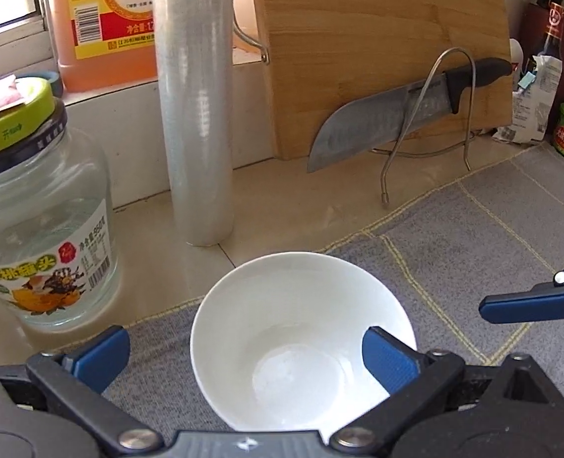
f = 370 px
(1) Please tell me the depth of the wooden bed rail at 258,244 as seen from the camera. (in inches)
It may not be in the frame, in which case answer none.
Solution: none
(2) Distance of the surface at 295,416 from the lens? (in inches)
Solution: It's 7.3 inches away.
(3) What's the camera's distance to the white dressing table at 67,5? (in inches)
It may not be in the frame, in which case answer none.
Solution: none
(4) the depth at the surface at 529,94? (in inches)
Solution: It's roughly 17.5 inches from the lens.
